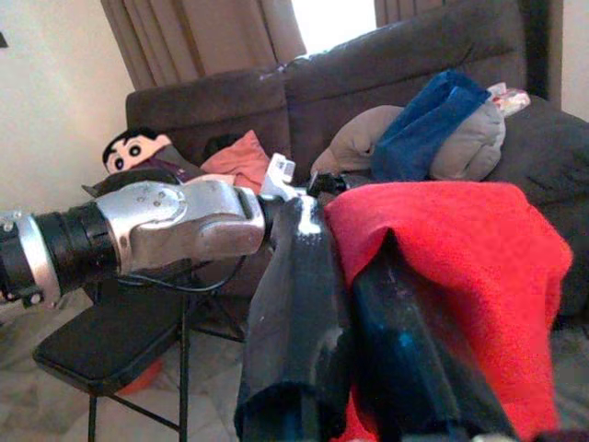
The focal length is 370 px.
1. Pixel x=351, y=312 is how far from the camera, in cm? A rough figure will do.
6
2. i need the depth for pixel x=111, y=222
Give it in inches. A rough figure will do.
10
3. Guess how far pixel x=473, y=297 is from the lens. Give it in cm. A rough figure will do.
6
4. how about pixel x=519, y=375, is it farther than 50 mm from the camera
Yes.
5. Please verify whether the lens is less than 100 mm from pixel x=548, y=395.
Yes.
